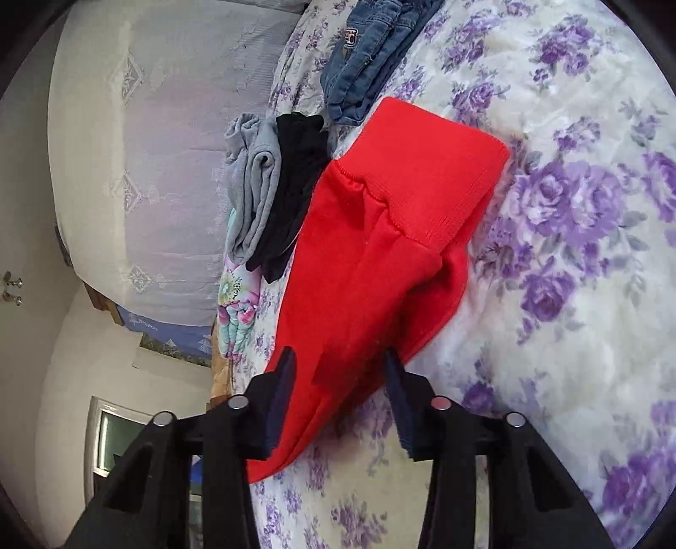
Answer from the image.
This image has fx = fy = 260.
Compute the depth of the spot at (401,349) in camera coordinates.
about 0.122 meters

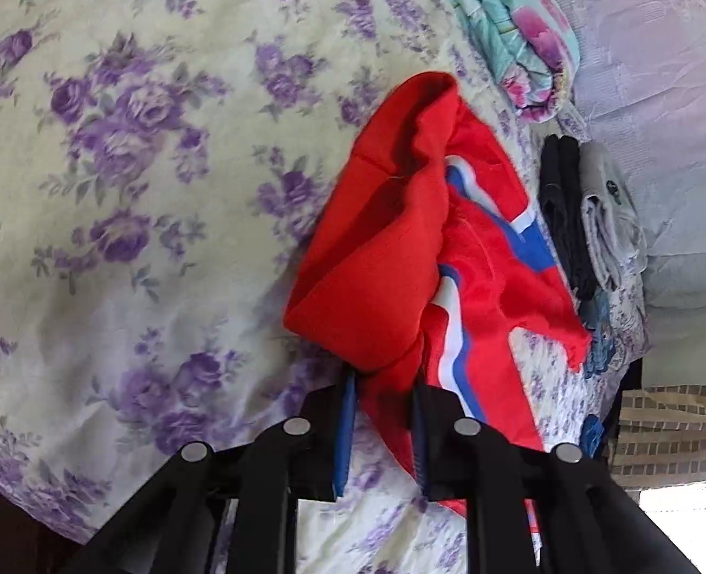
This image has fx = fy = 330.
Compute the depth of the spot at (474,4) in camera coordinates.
about 0.295 meters

